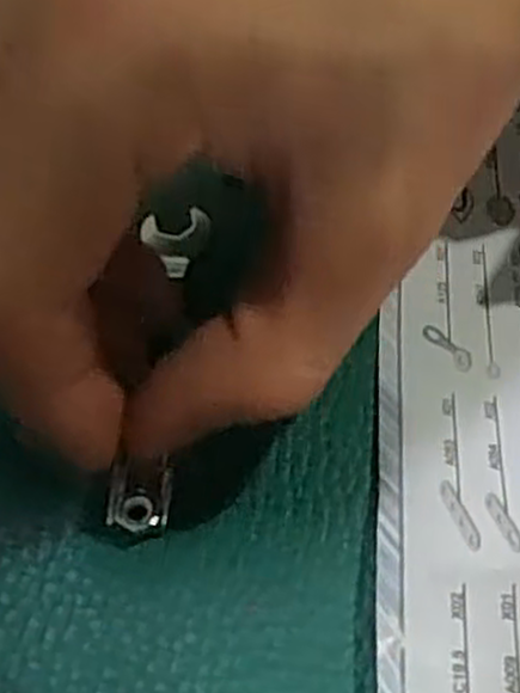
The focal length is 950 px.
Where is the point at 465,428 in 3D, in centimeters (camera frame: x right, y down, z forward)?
(3.7, 1.5, 16.7)

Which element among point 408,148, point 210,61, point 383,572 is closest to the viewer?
point 210,61

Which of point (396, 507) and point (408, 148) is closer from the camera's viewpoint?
point (408, 148)

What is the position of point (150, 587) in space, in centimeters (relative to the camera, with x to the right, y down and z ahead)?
(-1.7, 3.9, 16.1)

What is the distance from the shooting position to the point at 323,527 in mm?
163

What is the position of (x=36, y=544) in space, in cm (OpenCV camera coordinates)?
(-3.6, 3.2, 16.5)

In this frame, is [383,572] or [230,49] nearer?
[230,49]

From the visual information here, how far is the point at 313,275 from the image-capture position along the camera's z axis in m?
0.137

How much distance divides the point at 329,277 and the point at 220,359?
0.066 ft

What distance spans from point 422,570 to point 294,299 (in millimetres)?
48

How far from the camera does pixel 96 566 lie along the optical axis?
162 mm

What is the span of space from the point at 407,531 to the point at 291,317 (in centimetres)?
4.2

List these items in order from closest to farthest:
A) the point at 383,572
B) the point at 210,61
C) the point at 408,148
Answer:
the point at 210,61, the point at 408,148, the point at 383,572

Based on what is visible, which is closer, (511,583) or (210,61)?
(210,61)

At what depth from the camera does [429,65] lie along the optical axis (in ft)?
0.413

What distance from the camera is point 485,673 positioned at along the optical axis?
5.63 inches

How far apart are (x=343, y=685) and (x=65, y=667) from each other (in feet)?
0.141

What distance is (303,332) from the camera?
13.9cm

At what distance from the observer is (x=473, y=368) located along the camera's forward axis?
17.5cm

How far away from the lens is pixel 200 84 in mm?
107

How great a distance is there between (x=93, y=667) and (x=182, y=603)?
1.6 cm

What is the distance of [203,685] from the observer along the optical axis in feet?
0.499

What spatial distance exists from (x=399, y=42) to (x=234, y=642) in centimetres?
9.5
